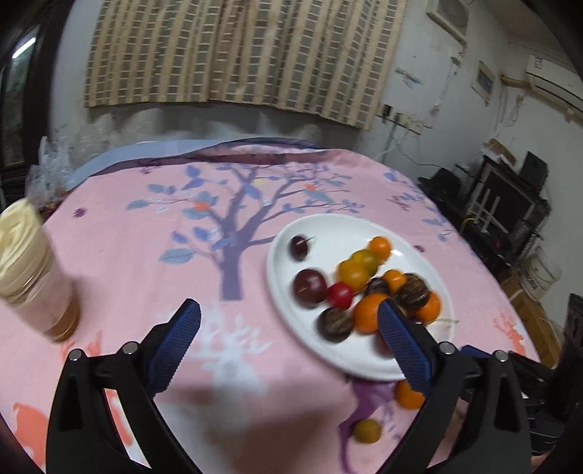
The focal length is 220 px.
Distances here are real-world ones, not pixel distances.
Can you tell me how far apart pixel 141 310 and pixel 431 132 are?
1.54m

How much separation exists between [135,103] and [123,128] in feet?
0.49

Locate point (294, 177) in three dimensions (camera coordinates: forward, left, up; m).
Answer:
(0.489, -0.014, 0.141)

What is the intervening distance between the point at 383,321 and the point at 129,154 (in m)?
0.53

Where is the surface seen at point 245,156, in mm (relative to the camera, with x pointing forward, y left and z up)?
(489, 100, 195)

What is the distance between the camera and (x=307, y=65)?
0.73 meters

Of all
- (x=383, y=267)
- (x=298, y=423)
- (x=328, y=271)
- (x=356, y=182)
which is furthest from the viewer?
(x=356, y=182)

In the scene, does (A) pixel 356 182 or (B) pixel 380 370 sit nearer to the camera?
(B) pixel 380 370

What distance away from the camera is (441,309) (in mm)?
244

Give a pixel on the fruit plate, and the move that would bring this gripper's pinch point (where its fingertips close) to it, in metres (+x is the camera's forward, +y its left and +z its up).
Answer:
(292, 262), offset (0.142, -0.005, 0.008)

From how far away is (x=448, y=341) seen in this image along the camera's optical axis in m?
0.19

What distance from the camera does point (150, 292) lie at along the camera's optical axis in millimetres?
201

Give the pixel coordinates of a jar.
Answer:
(32, 270)

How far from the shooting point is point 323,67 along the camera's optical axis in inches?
30.49

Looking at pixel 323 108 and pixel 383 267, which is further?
pixel 323 108

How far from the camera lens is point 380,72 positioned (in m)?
0.74

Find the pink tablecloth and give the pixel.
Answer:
(146, 233)

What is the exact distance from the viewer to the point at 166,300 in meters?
0.20

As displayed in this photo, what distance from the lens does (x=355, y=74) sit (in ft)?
2.43

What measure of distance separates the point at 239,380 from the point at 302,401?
5.8cm
